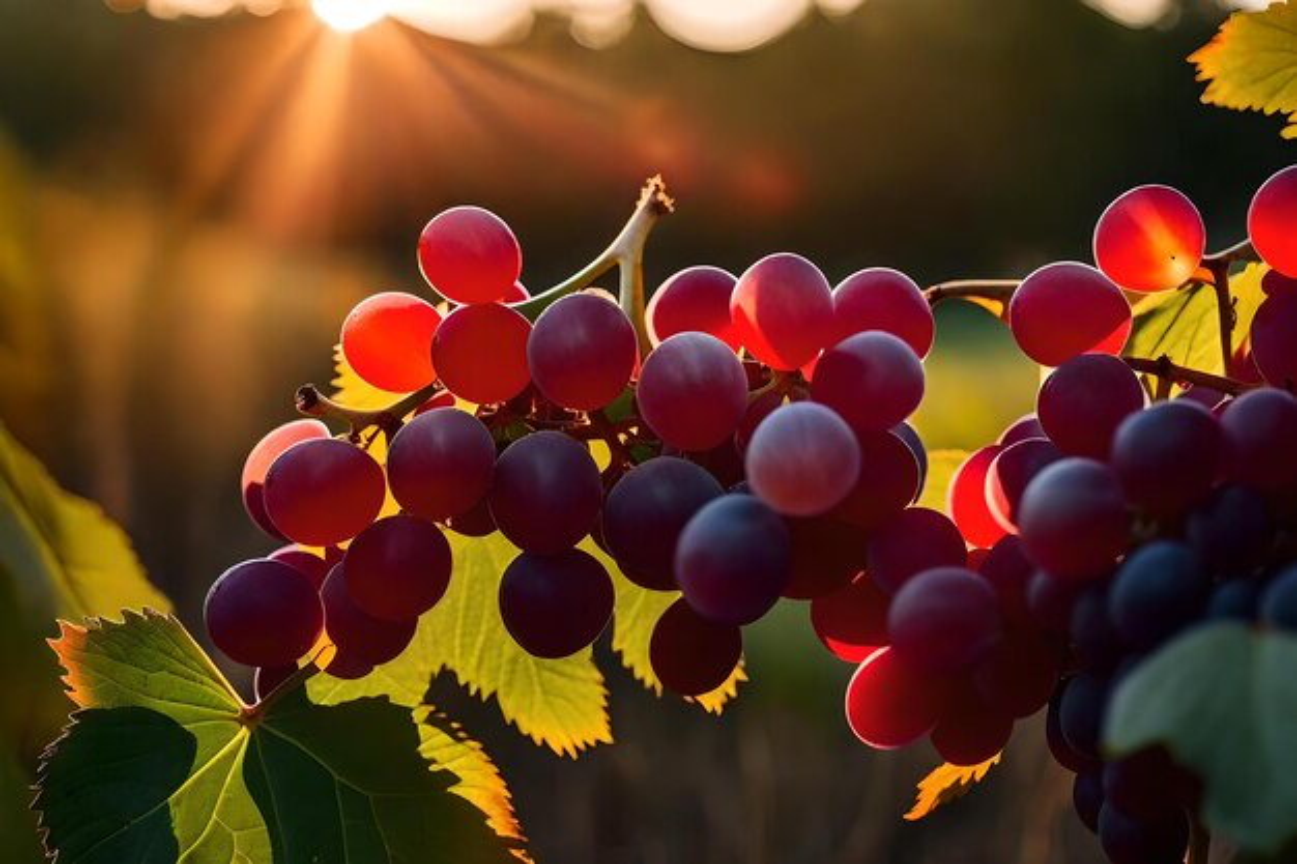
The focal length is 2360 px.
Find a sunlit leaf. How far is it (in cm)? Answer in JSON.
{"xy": [947, 786], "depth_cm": 39.1}
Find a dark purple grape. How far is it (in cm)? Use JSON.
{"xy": [734, 560], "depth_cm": 32.1}
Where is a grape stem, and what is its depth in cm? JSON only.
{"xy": [620, 260], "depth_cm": 39.2}
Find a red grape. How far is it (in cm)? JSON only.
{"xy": [324, 492], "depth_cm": 37.0}
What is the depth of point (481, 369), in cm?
37.1
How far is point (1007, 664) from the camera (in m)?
0.328
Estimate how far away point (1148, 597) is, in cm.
29.9
